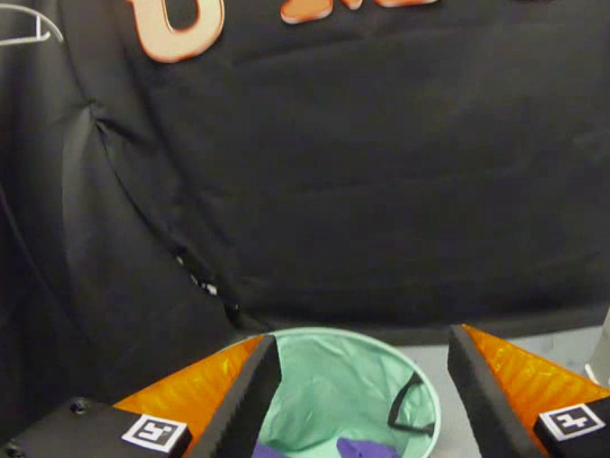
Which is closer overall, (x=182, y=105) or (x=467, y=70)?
(x=467, y=70)

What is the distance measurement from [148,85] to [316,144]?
54.0 centimetres

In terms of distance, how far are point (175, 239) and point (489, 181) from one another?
968 millimetres

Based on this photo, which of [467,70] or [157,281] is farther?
[157,281]

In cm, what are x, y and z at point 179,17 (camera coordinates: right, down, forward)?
(-35.6, -61.0, 75.7)

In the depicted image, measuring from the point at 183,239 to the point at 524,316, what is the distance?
1.175m

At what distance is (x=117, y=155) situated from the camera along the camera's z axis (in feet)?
3.226

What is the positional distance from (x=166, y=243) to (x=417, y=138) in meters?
0.848

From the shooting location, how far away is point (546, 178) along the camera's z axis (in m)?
0.768

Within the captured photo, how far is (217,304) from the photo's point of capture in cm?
122.9

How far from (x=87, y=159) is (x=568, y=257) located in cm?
147.0

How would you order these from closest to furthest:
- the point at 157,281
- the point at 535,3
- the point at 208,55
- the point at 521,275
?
the point at 535,3 → the point at 208,55 → the point at 521,275 → the point at 157,281

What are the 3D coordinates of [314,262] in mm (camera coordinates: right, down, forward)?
(25, 113, 1069)

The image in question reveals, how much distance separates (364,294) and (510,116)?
2.381ft

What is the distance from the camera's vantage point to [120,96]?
3.016 feet

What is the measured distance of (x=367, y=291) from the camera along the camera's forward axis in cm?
109.7

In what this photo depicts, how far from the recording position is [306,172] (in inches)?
36.16

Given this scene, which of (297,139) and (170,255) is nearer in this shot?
(297,139)

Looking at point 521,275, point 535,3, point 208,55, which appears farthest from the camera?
point 521,275

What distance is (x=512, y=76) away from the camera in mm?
663

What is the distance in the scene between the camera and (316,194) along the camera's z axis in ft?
3.106

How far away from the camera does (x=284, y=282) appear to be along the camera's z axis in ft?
3.736

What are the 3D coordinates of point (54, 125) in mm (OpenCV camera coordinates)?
(-751, -304, 830)
